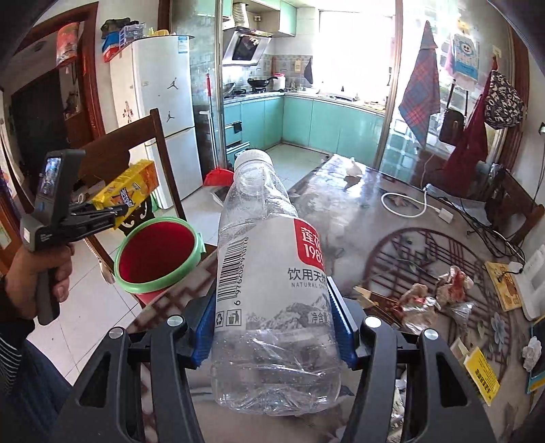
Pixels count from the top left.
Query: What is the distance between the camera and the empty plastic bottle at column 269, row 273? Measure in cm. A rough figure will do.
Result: The empty plastic bottle at column 269, row 273 sits 9 cm from the camera.
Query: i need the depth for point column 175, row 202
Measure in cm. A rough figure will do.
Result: The distance between the lens and point column 175, row 202 is 71 cm.
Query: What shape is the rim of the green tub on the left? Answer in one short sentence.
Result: The rim of the tub is round.
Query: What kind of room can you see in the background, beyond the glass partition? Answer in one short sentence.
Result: It is a kitchen.
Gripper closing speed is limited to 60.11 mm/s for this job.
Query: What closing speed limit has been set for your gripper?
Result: 60.11 mm/s
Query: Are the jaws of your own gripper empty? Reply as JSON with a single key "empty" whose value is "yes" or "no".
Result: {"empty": "no"}
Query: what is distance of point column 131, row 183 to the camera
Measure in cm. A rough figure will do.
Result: From the lens, point column 131, row 183 is about 27 cm away.
